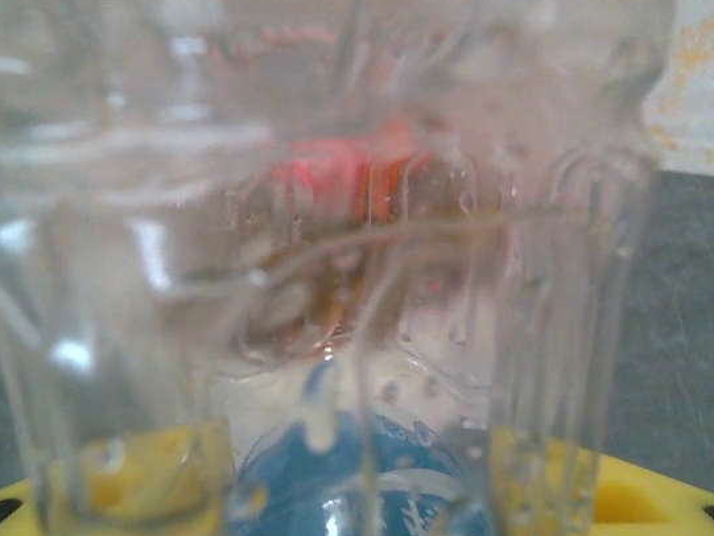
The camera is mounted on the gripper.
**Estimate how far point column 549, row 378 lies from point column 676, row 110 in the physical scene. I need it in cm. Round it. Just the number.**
31

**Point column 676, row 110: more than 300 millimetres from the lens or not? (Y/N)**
Y

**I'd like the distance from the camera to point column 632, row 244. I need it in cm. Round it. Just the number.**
53

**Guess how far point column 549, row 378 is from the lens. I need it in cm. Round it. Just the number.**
46

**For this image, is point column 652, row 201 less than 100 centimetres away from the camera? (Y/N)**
Y

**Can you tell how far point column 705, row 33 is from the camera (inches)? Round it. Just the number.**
17

